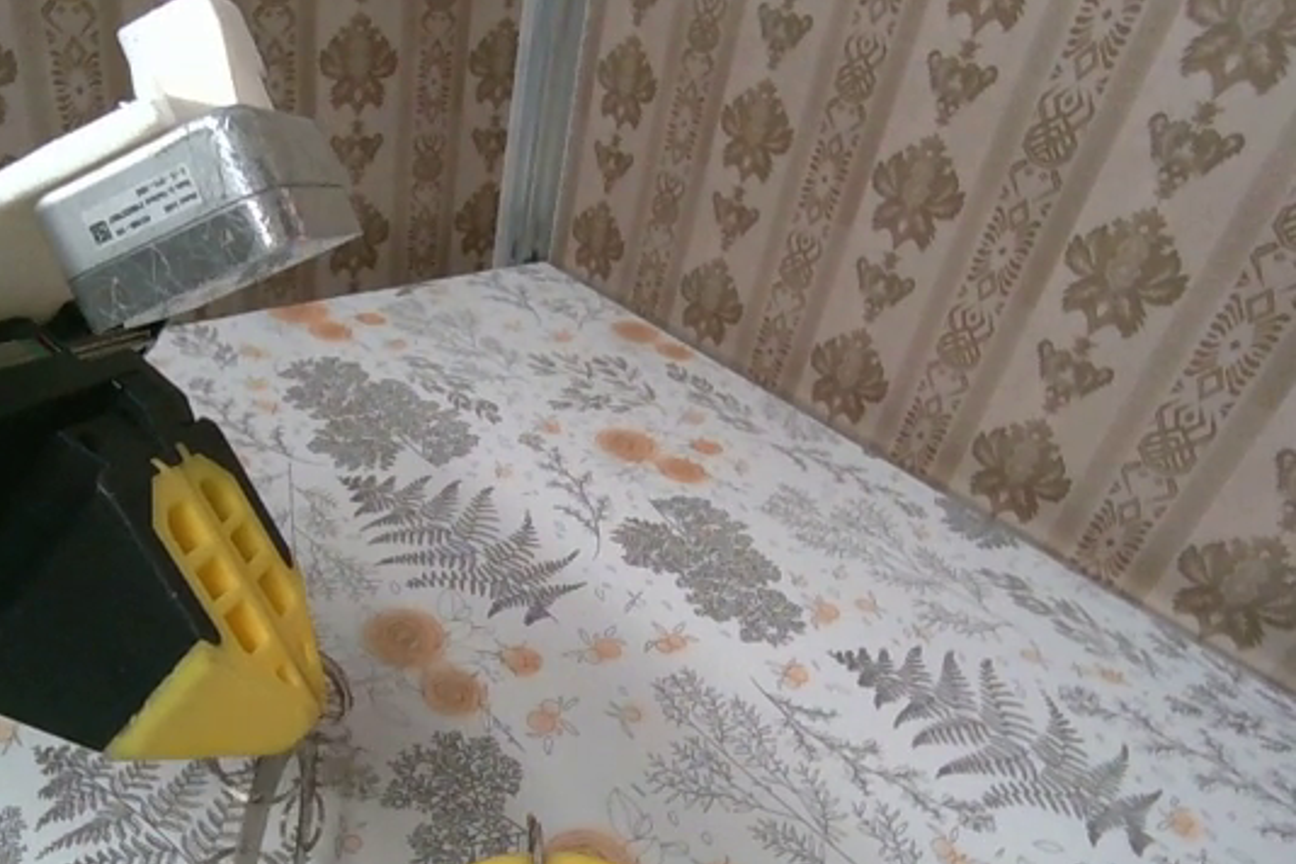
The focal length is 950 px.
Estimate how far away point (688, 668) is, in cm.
46.3
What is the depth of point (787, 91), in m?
0.682
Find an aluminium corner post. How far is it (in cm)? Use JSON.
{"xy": [544, 105], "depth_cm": 84.1}
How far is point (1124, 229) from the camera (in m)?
0.541
